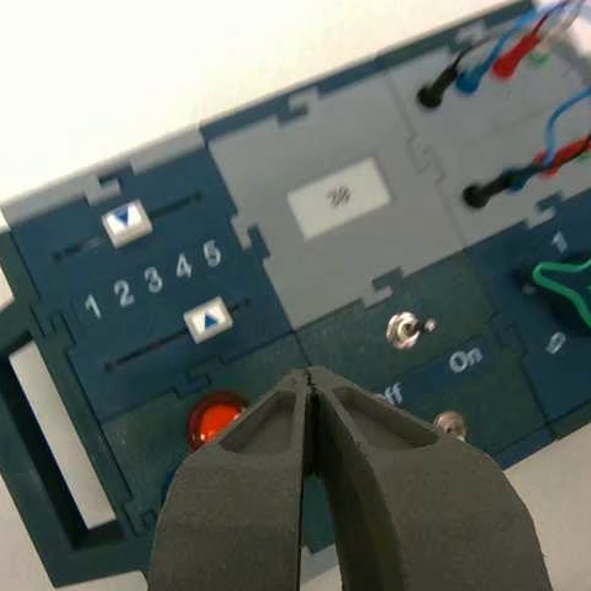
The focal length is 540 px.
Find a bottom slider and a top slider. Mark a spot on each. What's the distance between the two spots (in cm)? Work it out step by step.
Bottom slider: pixel (210, 321), depth ≈ 23.9 cm
Top slider: pixel (127, 223), depth ≈ 23.6 cm
Difference in the image plane ≈ 5.6 cm
Depth difference = 23.9 − 23.6 = 0.3 cm
Distance = √(difference in the image plane² + depth difference²) = √(5.6² + 0.3²) = 5.6 cm
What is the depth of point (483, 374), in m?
0.269
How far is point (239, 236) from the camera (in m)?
0.258
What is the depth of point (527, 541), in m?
0.069
